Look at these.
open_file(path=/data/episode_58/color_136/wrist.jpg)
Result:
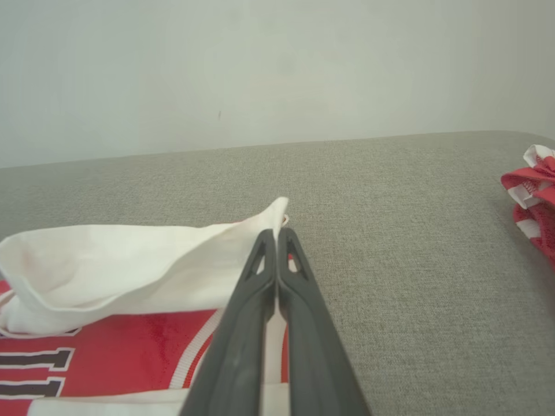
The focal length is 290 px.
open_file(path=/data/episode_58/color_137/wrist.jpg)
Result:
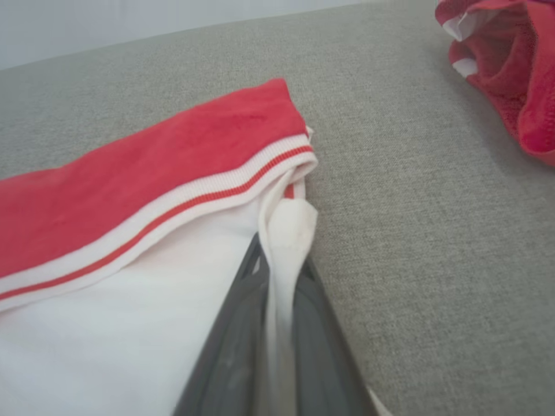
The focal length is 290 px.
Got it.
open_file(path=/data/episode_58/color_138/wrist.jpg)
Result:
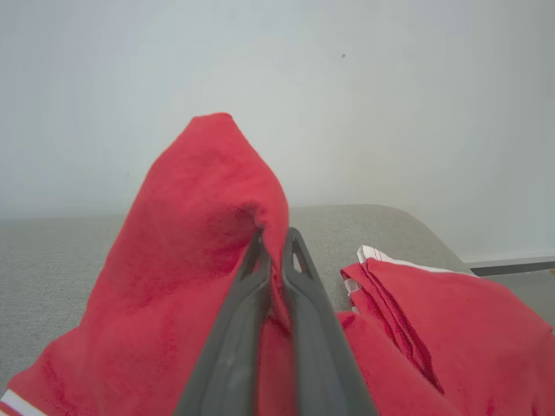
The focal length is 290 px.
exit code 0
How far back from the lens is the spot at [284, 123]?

525 millimetres

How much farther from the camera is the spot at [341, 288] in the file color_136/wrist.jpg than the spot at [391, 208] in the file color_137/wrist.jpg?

54 millimetres

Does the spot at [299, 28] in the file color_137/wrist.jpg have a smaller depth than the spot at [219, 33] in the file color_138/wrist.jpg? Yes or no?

yes

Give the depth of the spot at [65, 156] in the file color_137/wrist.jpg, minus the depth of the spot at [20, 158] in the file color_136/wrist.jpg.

-452 millimetres

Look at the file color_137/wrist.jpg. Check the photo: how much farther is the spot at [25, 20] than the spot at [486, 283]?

337 millimetres

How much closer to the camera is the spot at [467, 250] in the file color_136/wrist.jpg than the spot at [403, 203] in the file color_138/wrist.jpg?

434 millimetres

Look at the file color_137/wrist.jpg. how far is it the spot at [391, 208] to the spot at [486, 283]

44 millimetres

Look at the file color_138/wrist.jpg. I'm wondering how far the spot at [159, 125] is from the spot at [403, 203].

513 millimetres

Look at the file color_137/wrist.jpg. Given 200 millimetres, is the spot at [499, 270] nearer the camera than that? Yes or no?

yes

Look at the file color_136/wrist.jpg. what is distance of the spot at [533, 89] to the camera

455 millimetres

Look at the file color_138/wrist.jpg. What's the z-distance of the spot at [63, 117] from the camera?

492 millimetres

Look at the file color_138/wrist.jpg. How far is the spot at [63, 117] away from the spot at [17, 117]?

75 millimetres

